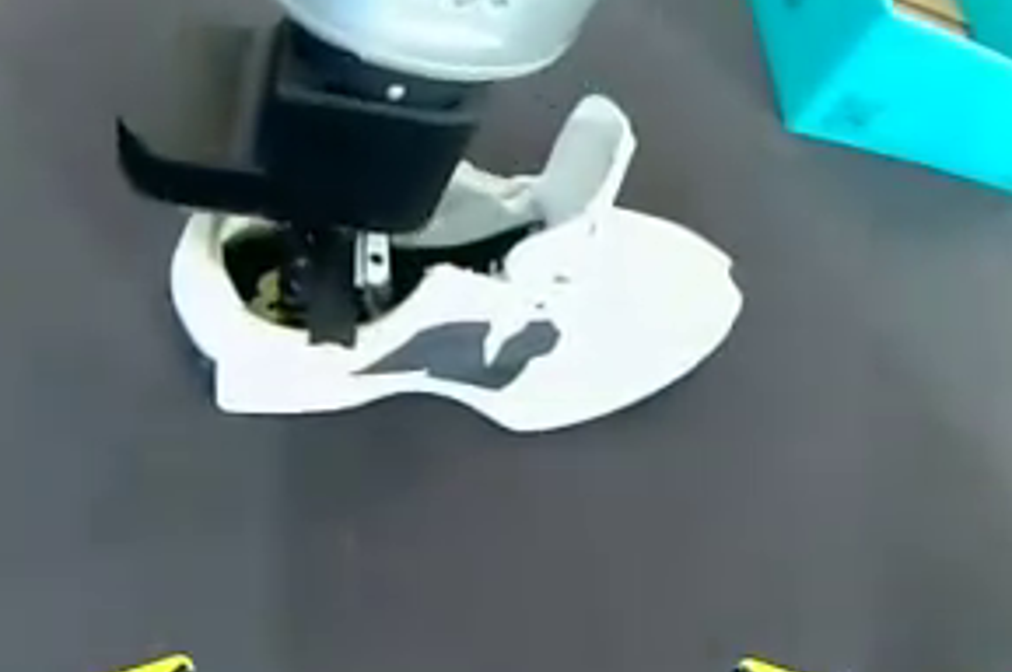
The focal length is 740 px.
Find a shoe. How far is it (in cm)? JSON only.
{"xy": [562, 306], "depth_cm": 32.9}
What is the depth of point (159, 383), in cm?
37.3
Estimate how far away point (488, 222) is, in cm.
32.2
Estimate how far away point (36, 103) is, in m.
0.412
